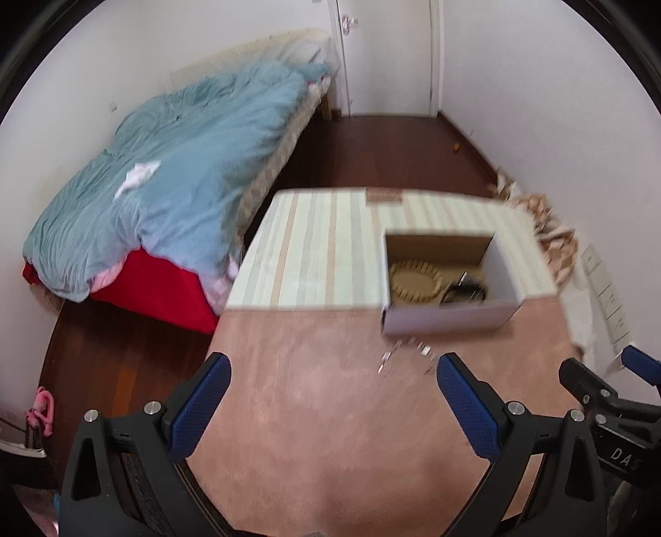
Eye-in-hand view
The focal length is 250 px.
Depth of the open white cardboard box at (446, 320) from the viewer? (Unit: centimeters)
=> Roughly 28.3cm.
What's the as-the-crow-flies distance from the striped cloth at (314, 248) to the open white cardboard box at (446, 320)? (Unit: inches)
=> Roughly 9.6in.
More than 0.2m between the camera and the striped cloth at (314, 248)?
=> Yes.
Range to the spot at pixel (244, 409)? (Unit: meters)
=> Roughly 0.278m.
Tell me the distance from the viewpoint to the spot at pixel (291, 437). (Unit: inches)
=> Roughly 10.0in.
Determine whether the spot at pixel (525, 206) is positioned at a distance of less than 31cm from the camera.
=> No.
